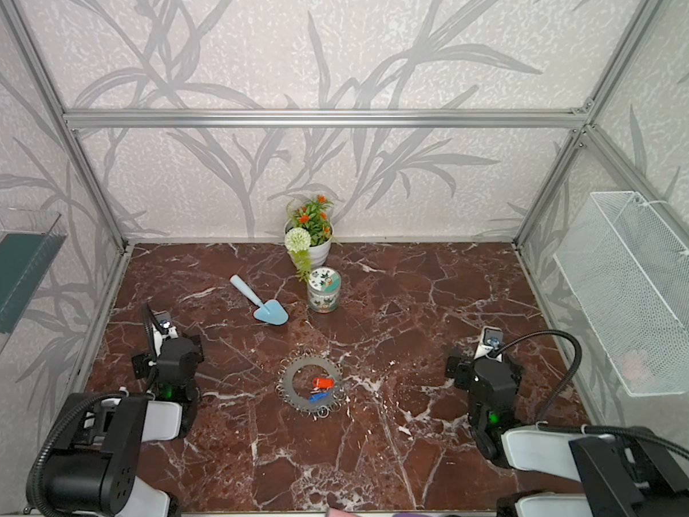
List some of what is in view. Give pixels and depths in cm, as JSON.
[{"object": "white wire basket", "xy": [653, 332], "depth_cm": 79.1}, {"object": "potted plant orange flowers", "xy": [309, 231], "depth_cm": 106.0}]
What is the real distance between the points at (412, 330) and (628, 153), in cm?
59.3
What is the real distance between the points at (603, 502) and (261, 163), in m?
0.94
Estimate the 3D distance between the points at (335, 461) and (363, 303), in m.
0.40
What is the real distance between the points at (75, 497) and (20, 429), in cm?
53.1
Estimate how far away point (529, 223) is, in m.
1.22
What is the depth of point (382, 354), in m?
1.01
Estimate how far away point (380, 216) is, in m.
1.23
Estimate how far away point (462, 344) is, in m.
1.02
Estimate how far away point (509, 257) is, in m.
1.23
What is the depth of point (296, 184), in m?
1.15
